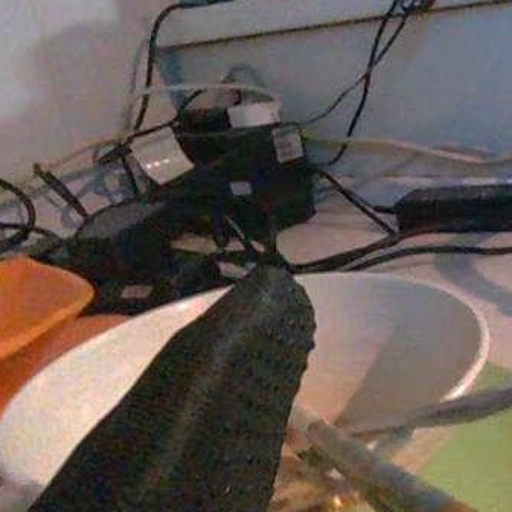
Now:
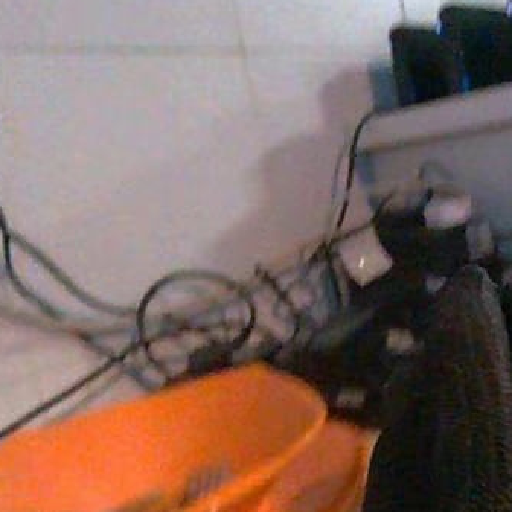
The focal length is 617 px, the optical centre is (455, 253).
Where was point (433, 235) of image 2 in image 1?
[237, 138]
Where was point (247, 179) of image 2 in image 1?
[20, 66]
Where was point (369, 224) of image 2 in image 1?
[168, 124]
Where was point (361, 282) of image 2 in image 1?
[160, 180]
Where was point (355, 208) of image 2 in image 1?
[157, 106]
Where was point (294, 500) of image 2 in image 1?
hidden
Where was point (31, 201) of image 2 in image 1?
out of view
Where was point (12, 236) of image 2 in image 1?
out of view
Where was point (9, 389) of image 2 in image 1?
out of view
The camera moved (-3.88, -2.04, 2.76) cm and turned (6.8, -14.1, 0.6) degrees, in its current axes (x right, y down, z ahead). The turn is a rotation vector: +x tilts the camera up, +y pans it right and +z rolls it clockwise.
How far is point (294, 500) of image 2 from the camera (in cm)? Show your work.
In image 1: hidden, so can't triangulate
Depth ≈ 34.2 cm
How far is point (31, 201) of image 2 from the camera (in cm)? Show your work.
In image 1: out of view, so can't triangulate
Depth ≈ 52.1 cm
